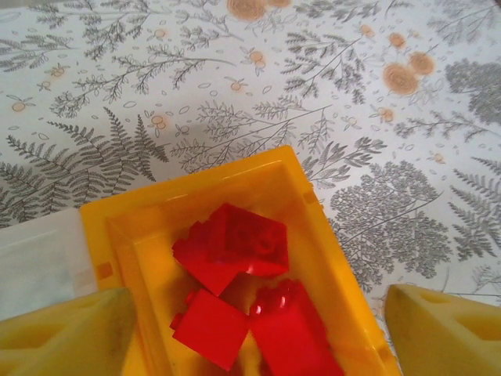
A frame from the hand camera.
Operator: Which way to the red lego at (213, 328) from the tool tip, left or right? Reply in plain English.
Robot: To line up with the red lego at (213, 328), the gripper must shift left.
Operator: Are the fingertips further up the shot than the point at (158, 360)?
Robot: Yes.
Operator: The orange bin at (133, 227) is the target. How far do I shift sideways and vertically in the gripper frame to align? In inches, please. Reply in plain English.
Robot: The in-plane displacement from the gripper axis to the orange bin at (133, 227) amounts to 2.8 inches to the left and 1.0 inches down.
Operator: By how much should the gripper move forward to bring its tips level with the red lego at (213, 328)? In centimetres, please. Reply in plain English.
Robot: The axial distance from the jaws to the red lego at (213, 328) is 5.6 centimetres.
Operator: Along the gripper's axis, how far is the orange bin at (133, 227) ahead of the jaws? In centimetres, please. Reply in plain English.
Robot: For the fingertips to be even with the orange bin at (133, 227), the arm must advance 7.7 centimetres.
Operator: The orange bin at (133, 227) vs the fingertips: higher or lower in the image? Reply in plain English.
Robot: The orange bin at (133, 227) is higher in the image.
